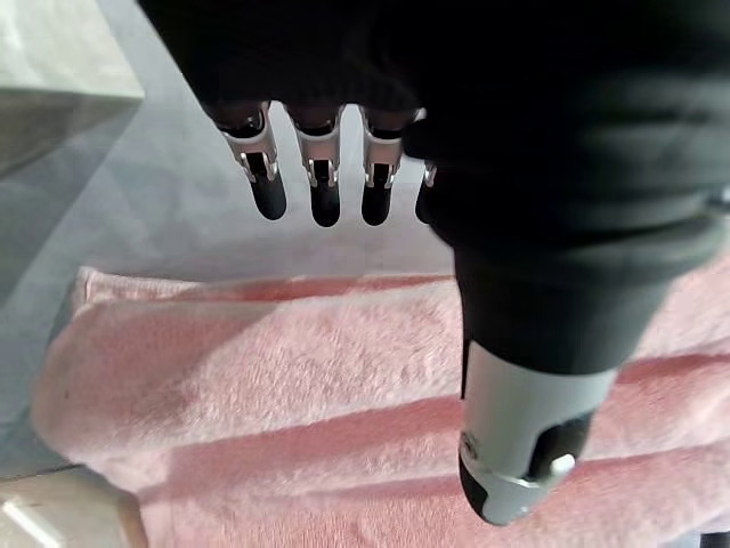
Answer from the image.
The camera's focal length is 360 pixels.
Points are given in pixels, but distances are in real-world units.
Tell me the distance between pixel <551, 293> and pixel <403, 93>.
approx. 4.9cm
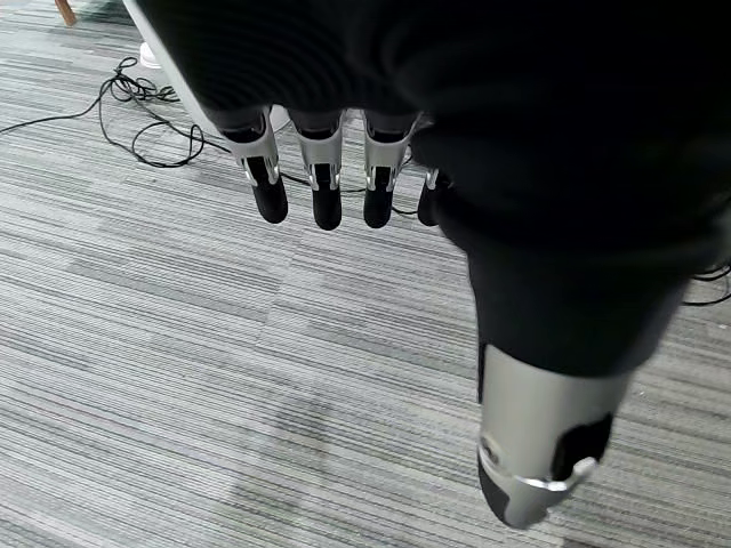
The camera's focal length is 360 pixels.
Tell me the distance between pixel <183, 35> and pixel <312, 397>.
approx. 61.4cm
